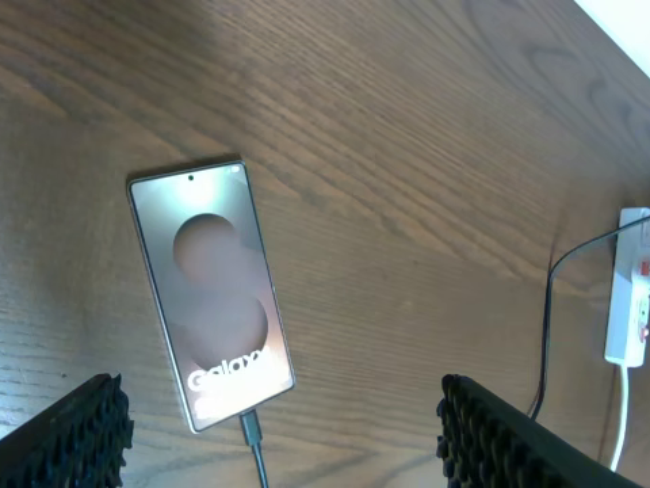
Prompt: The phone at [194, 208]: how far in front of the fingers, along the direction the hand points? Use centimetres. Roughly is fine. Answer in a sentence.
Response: Measured along the approach axis, the fingertips are short of the phone at [194, 208] by 19 cm.

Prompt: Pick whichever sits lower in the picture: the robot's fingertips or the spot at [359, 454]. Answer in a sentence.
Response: The spot at [359, 454] is lower in the picture.

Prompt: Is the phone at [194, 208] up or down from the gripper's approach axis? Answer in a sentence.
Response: In the gripper's frame, the vertical direction toward the phone at [194, 208] is down.

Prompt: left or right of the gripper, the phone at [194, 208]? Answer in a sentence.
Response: To reach the phone at [194, 208], the hand has to go left.

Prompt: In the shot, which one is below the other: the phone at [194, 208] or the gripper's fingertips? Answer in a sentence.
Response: In the shot, the gripper's fingertips are below the phone at [194, 208].

